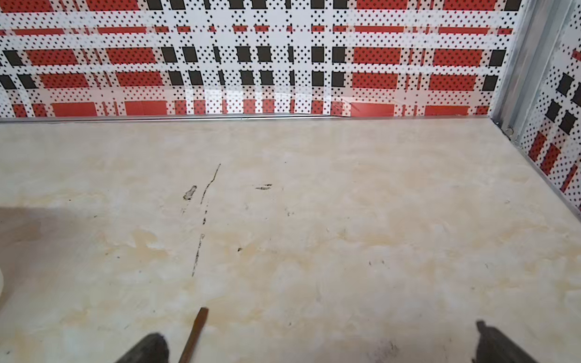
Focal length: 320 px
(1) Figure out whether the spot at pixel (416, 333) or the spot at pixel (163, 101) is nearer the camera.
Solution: the spot at pixel (416, 333)
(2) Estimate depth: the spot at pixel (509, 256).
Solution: roughly 249 millimeters
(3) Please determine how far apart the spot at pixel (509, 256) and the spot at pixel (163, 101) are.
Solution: roughly 494 millimeters
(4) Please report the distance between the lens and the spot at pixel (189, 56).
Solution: roughly 472 millimeters
